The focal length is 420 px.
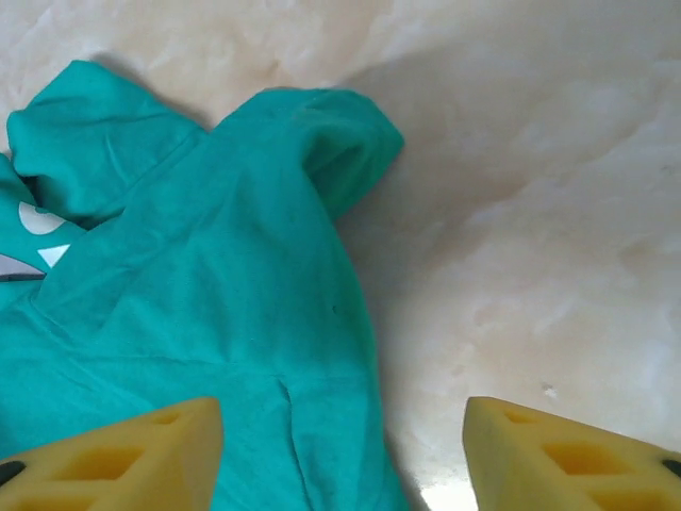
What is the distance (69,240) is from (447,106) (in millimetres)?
174

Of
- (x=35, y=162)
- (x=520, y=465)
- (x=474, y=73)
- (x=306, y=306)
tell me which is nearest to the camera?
(x=520, y=465)

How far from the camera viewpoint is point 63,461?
65 millimetres

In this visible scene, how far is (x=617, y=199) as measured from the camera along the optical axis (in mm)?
149

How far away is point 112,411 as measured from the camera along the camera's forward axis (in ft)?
0.636

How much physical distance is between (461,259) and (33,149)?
0.209m

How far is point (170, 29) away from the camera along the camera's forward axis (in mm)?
208

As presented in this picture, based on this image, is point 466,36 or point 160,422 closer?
point 160,422

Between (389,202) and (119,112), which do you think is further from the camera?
(119,112)

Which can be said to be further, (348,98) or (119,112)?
(119,112)

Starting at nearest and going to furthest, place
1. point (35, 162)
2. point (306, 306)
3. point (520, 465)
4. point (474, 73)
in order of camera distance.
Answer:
point (520, 465) < point (306, 306) < point (474, 73) < point (35, 162)

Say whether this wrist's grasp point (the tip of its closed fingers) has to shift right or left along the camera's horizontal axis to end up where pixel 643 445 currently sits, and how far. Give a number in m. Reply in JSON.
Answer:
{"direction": "right", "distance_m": 0.049}

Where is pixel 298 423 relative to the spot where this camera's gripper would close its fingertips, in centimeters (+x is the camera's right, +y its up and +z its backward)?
(-1.6, -2.5, -6.2)

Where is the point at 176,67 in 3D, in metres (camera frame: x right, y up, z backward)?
(-0.082, 0.096, -0.207)

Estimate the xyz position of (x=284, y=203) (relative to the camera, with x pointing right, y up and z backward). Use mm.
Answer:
(-19, 20, -146)

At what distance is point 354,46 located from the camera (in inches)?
7.06

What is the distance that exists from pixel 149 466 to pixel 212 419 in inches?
0.95

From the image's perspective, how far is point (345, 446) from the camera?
0.153 metres

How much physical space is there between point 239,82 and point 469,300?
143 millimetres

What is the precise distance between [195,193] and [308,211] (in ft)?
0.205

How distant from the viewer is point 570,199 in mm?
153

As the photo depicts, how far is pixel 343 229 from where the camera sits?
181mm

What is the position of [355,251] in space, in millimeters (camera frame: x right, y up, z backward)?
(6, 4, -178)

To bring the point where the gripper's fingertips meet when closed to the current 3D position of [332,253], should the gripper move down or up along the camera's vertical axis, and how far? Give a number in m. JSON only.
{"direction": "up", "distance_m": 0.037}

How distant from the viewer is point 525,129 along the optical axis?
0.520 ft

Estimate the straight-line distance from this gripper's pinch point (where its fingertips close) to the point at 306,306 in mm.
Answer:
54

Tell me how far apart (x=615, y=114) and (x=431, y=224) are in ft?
0.249
